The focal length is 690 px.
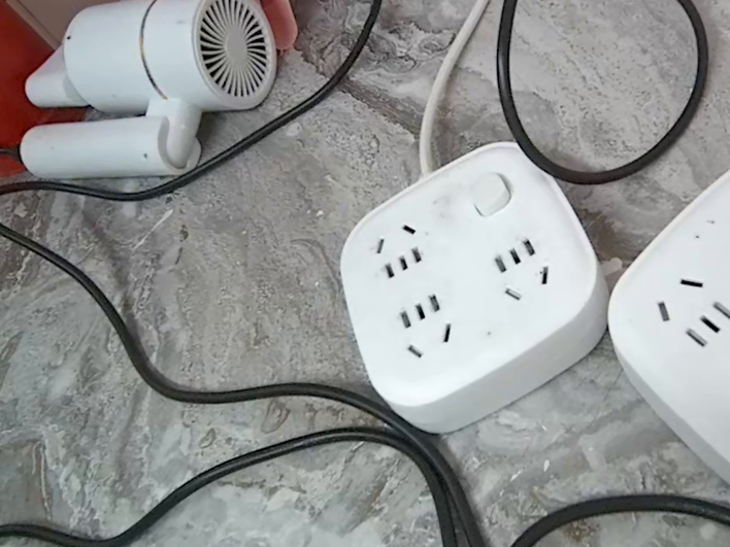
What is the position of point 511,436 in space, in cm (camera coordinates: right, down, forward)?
(5.7, 5.7, 26.0)

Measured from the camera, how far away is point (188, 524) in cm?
31.6

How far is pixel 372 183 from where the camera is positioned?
0.367 meters

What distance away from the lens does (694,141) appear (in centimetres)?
28.2

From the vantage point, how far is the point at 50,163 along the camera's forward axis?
47.6cm

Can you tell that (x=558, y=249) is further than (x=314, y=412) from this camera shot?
No

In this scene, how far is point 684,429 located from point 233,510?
0.187 meters

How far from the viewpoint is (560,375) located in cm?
26.1

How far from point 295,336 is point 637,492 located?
0.173 m

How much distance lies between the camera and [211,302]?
380 mm

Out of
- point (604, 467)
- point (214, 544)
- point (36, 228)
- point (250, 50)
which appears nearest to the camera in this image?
point (604, 467)

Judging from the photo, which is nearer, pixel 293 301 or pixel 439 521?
pixel 439 521

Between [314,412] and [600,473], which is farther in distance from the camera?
[314,412]

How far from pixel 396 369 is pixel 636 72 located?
0.181 metres

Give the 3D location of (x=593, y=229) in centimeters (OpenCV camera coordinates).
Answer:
(10.0, -1.8, 28.6)

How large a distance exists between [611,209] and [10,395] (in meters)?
0.326

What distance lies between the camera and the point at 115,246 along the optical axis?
0.443 metres

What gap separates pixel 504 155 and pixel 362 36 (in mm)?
163

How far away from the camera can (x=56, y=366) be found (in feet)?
1.349

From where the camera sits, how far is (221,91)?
42.2cm

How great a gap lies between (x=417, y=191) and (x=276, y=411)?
10.9 cm

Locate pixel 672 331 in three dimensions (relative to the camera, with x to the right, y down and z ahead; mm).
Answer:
(102, 18, 215)

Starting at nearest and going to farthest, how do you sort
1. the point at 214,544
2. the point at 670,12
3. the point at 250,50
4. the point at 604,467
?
the point at 604,467 → the point at 214,544 → the point at 670,12 → the point at 250,50
